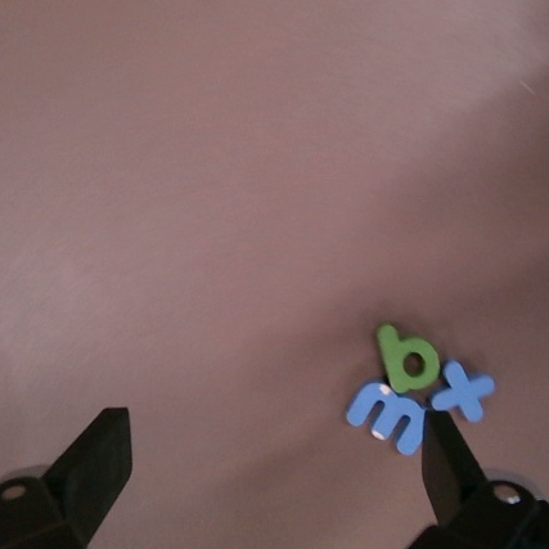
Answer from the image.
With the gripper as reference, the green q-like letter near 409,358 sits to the right.
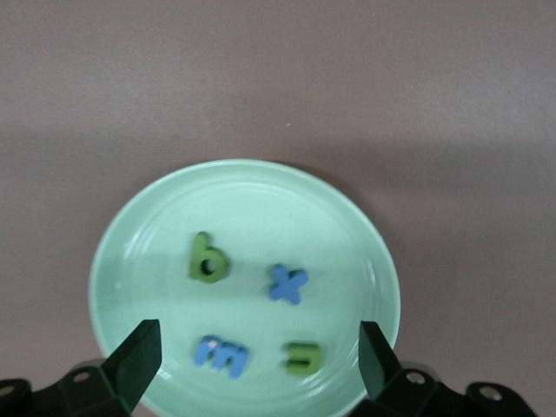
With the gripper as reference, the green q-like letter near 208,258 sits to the left.
